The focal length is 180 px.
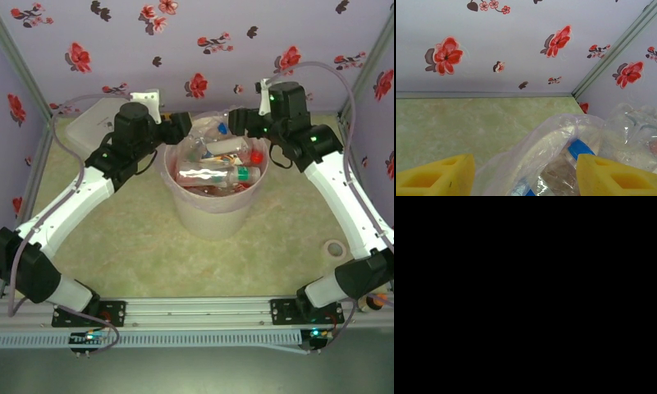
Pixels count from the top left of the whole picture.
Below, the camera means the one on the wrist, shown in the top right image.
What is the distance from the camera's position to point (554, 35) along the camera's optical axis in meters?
0.55

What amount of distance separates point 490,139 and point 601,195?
17.40 inches

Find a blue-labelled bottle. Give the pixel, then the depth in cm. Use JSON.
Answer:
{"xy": [578, 147], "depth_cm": 19.5}

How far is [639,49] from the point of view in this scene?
25.92 inches

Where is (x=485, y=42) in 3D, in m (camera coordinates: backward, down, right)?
(-0.471, -0.145, -0.106)

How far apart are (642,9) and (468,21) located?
578 millimetres

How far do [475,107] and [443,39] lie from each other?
207 millimetres

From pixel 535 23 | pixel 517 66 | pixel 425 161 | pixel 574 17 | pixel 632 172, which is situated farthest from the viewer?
pixel 517 66

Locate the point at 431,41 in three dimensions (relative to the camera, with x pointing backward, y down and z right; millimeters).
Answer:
(-411, -130, -218)

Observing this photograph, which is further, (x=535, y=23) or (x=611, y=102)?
(x=611, y=102)

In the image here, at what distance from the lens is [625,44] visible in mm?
681

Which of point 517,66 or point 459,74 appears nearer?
point 459,74

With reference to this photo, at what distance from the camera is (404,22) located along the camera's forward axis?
1.175ft

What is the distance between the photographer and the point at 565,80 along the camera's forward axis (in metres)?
0.77

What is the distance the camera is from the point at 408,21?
1.179 feet

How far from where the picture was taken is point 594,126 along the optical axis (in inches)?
7.91

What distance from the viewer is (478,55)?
49.3 cm

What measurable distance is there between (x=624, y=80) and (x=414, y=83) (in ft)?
2.34
